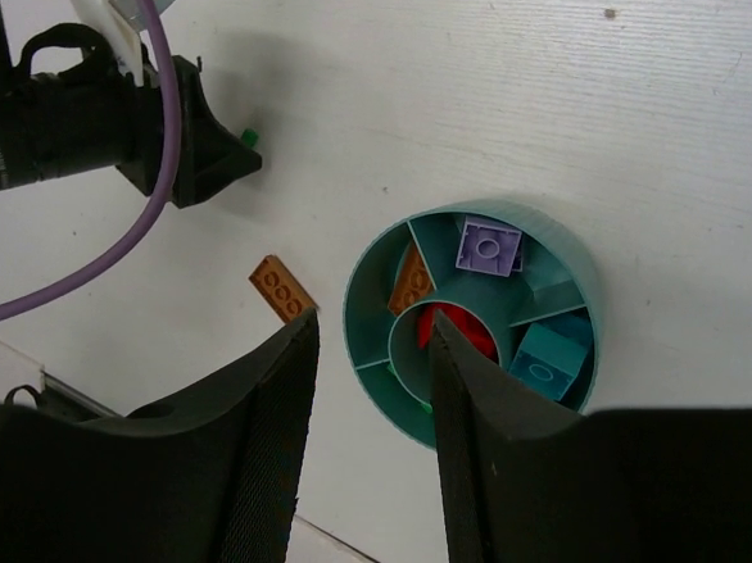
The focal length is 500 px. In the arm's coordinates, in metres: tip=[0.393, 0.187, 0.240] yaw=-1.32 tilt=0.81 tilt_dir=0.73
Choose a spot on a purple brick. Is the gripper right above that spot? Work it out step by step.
Purple brick: at (489, 245)
Where the gripper would land: (502, 247)
Offset right in the picture ≈ -0.007 m
Offset up in the picture ≈ 0.000 m
Picture right, in the arm's axes = (cos(yaw), sin(yaw)) = (cos(-1.32), sin(-1.32)) = (0.248, -0.969)
Picture up, in the arm's axes = (-sin(yaw), cos(yaw)) = (0.969, 0.248)
Move = offset right × picture right + offset up × picture up = -0.007 × (0.248, -0.969) + 0.000 × (0.969, 0.248) = (-0.002, 0.007) m
Target = tip + move = (0.393, 0.187) + (-0.002, 0.007) = (0.391, 0.194) m
Length of the move = √((-0.002)² + 0.007²) = 0.007 m
Lined up (within 0.02 m)? 0.007 < 0.02, so yes
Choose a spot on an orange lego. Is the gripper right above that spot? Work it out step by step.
Orange lego: at (272, 280)
Where the gripper would land: (502, 247)
Offset right in the picture ≈ -0.214 m
Offset up in the picture ≈ -0.055 m
Picture right, in the arm's axes = (cos(yaw), sin(yaw)) = (cos(-1.32), sin(-1.32)) = (0.248, -0.969)
Picture up, in the arm's axes = (-sin(yaw), cos(yaw)) = (0.969, 0.248)
Move = offset right × picture right + offset up × picture up = -0.214 × (0.248, -0.969) + (-0.055) × (0.969, 0.248) = (-0.106, 0.194) m
Target = tip + move = (0.393, 0.187) + (-0.106, 0.194) = (0.287, 0.381) m
Length of the move = √((-0.106)² + 0.194²) = 0.221 m
Lined up (within 0.02 m)? 0.221 ≥ 0.02, so no
